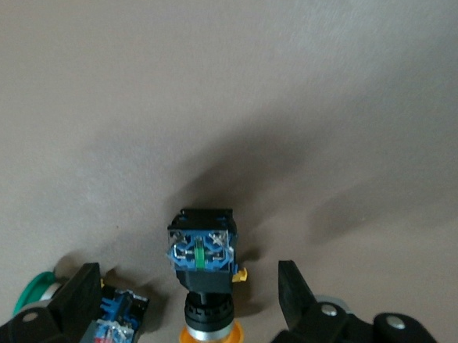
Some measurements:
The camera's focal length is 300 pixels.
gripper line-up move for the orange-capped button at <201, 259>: 0.2 inches to the right, 0.3 inches up
